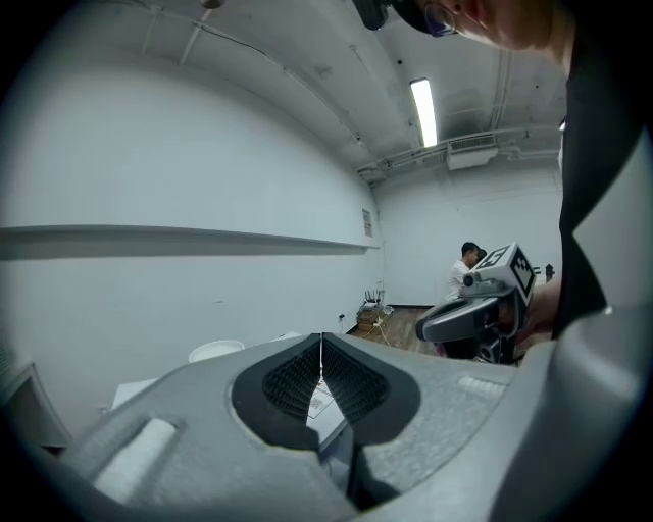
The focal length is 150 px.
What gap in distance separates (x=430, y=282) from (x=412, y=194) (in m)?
1.991

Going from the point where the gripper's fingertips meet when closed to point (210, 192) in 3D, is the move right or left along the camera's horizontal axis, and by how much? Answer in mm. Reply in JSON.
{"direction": "left", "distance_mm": 787}

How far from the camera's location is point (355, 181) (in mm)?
2791

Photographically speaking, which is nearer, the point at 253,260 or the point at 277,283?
the point at 253,260

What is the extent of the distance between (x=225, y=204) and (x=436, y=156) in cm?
390.0

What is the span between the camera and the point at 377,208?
11.606ft

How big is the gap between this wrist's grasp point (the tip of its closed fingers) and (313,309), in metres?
1.748

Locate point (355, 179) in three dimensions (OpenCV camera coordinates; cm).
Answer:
(63.7, -158.3, 282.2)

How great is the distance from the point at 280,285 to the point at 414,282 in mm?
2935

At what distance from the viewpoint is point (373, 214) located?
3353mm

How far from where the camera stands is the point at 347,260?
2.458 m

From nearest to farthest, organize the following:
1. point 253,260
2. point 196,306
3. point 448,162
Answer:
1. point 196,306
2. point 253,260
3. point 448,162

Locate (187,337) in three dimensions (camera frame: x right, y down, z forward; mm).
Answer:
(-919, 531, 772)

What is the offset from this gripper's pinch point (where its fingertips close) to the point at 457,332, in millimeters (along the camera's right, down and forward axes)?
(133, 24, 13)

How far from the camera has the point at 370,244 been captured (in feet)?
9.916

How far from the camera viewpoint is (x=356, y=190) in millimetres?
2772

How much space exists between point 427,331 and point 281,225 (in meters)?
1.367

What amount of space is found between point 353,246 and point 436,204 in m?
2.097

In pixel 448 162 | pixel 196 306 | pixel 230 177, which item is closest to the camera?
pixel 196 306

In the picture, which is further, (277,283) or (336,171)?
(336,171)

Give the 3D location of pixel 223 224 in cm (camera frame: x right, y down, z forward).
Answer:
(-69.2, -24.3, 95.4)

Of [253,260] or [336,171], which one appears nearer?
[253,260]

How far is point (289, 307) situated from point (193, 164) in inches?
57.44

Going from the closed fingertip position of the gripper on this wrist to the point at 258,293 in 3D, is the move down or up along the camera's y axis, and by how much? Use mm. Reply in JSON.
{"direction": "down", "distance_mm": 236}

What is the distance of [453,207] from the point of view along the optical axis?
2.543 m

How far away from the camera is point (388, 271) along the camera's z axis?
3.436 m

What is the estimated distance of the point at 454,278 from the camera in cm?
160.9
